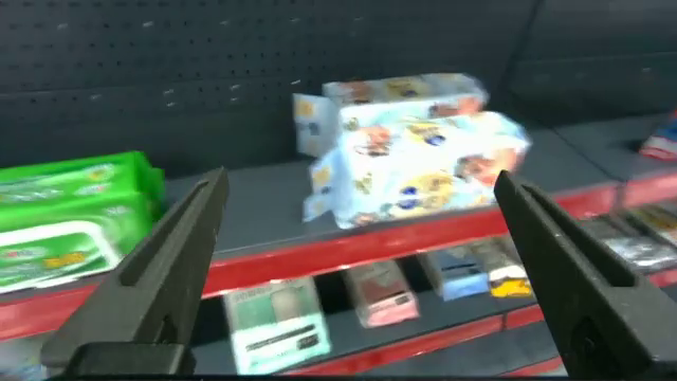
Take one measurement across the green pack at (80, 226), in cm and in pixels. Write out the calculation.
Real size ≈ 10.5 cm
Edge pixels: (72, 160), (87, 274)
Size in the image = sqrt((87 - 72)^2 + (274 - 160)^2) = 115 px
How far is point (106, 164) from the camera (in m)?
0.314
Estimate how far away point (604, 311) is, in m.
0.075
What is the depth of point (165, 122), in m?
0.540
